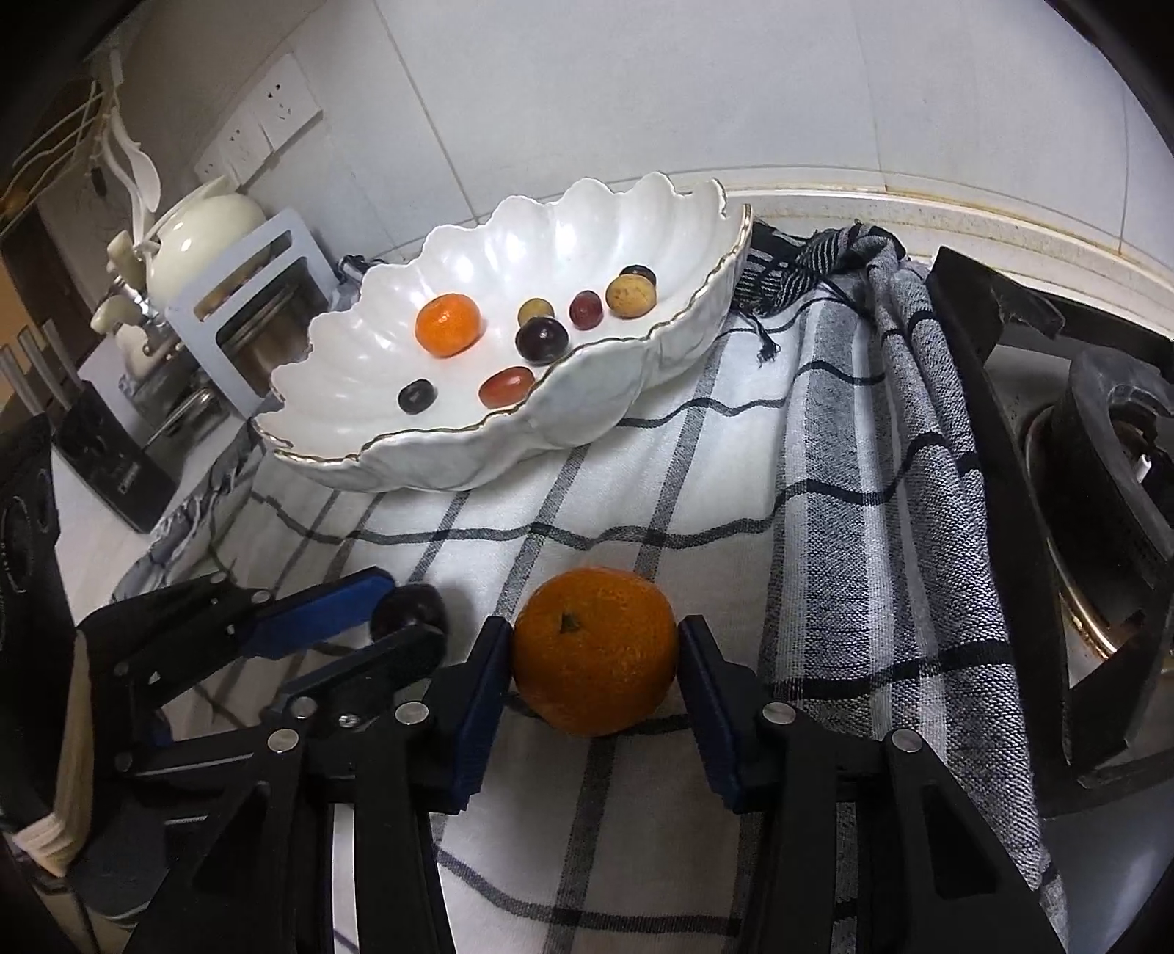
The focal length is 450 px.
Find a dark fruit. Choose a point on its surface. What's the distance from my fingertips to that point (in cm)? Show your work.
Where the fingertips would meet: pixel (597, 629), depth ≈ 12.9 cm
Dark fruit: pixel (540, 339), depth ≈ 22.1 cm
Ahead = object depth - fingertip depth = 22.1 - 12.9 = 9.2 cm
Right of the fingertips ≈ -2.8 cm
Down from the fingertips ≈ -12.1 cm
Straight-line distance = √(ahead² + right² + down²) = √(9.2² + (-2.8)² + (-12.1)²) = 15.5 cm
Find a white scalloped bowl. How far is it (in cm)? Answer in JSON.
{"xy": [340, 425], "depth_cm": 22.8}
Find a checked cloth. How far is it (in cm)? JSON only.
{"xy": [797, 488], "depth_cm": 13.4}
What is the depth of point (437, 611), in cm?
13.3
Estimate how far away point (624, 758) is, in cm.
11.6
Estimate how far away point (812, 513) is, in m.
0.13
